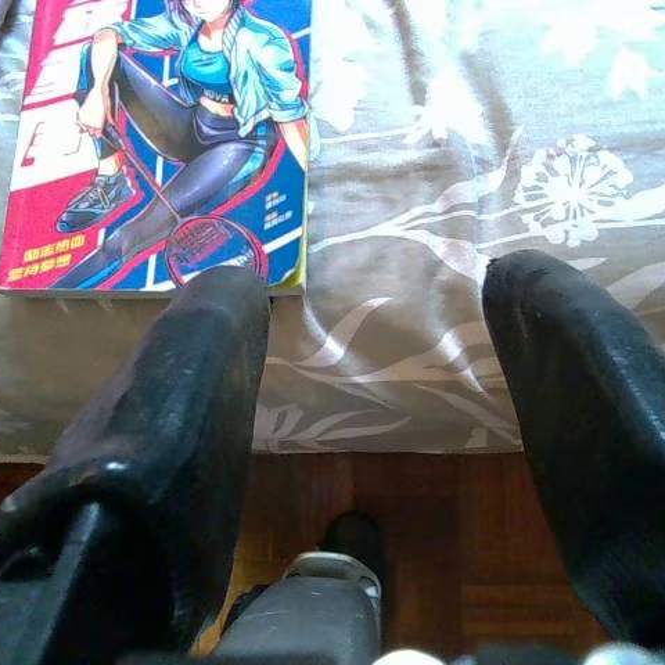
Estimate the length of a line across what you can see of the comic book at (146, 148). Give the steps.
Real span ≈ 14.8 cm
Edges: (17, 148), (306, 148)
Span in the image = 306 − 17 = 289 px
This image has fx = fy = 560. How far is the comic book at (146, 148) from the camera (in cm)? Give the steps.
Distance = focal length × real span / span in the image = 560 × 14.8 / 289 = 28.7 cm
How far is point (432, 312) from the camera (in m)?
0.283
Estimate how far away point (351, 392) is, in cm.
29.9
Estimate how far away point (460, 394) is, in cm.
30.8
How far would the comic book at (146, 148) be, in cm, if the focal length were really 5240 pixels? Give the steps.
Distance = focal length × real span / span in the image = 5240 × 14.8 / 289 = 268.3 cm
